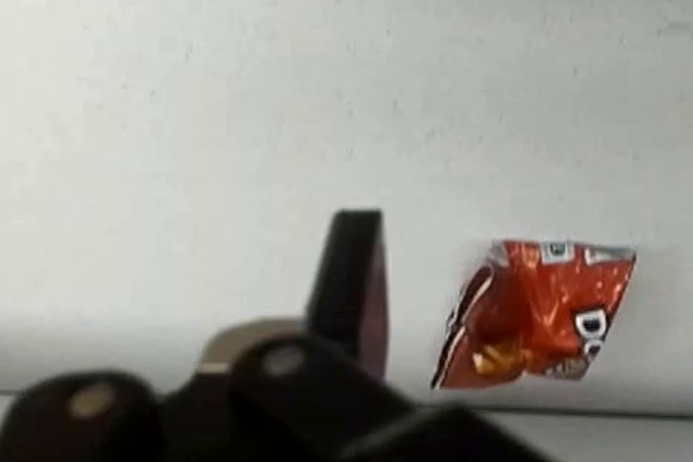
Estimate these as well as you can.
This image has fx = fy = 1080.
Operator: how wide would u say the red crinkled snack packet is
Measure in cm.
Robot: 10.8
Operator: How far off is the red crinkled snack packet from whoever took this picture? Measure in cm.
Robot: 72.3
